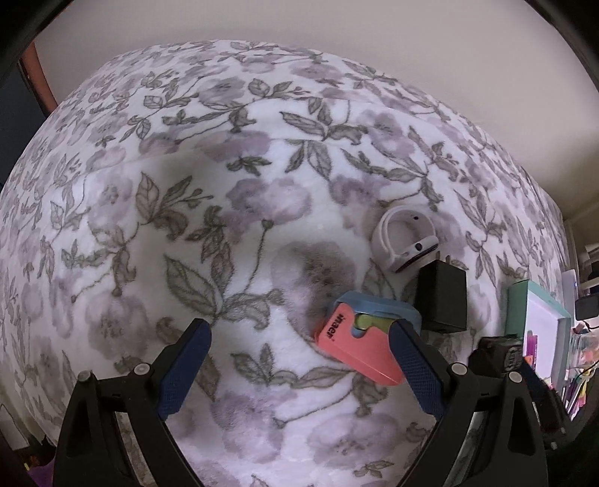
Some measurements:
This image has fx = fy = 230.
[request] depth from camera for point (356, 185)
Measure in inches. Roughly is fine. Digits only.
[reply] 8
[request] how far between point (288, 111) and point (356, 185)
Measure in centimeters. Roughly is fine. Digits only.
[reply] 11
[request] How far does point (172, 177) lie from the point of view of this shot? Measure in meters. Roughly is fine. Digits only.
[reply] 0.17
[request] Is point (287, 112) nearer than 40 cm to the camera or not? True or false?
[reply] True
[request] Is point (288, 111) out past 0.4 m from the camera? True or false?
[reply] False
